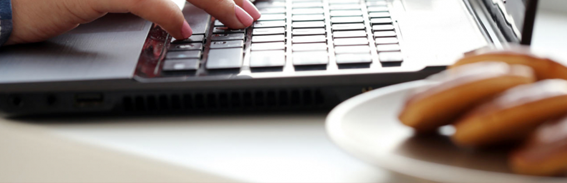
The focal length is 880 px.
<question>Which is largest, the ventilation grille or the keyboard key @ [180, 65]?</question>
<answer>ventilation grille</answer>
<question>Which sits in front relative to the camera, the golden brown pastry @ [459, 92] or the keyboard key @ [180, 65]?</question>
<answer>golden brown pastry</answer>
